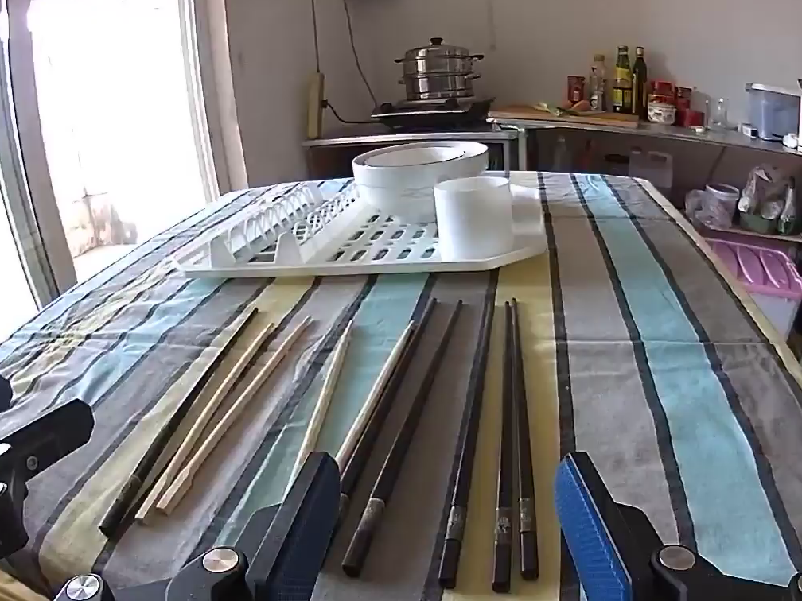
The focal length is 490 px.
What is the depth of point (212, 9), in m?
1.078
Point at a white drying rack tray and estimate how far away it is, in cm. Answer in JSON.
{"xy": [312, 250], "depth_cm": 46.2}
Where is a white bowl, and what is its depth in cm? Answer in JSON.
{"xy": [396, 179], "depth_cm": 47.7}
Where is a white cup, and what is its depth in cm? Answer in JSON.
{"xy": [476, 207], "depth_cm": 39.4}
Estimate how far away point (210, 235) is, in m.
0.574
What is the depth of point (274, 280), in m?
0.435
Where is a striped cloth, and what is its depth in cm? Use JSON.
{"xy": [656, 369], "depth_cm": 28.1}
